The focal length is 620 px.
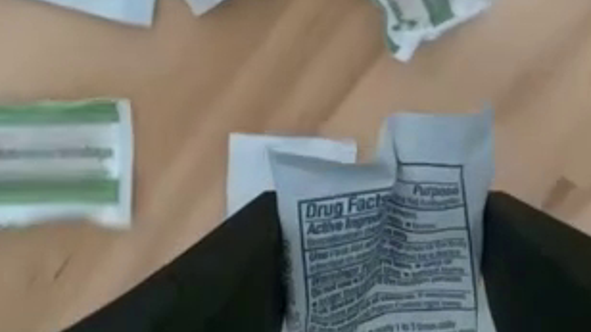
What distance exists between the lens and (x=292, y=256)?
0.10m

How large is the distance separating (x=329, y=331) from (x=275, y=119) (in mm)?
65

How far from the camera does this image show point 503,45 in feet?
0.50

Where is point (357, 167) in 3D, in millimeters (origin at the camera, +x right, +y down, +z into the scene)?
(10, 0, 98)

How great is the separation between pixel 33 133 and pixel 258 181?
0.06 metres

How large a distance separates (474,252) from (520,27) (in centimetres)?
7.2

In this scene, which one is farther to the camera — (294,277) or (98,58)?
(98,58)

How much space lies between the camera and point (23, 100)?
0.16m

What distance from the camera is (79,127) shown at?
0.16 metres

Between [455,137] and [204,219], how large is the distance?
0.09m

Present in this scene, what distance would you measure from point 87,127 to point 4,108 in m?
0.02

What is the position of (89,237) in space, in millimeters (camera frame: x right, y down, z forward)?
(-55, 19, 171)

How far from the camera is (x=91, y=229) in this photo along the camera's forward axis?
0.17 metres

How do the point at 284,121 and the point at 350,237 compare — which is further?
the point at 284,121

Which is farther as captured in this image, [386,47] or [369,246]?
[386,47]

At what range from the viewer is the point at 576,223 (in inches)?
6.52

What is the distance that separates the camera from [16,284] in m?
0.17

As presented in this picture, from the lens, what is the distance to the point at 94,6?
0.15 meters

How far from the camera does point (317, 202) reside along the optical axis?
98mm

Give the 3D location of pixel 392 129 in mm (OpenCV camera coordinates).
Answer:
(15, -6, 97)
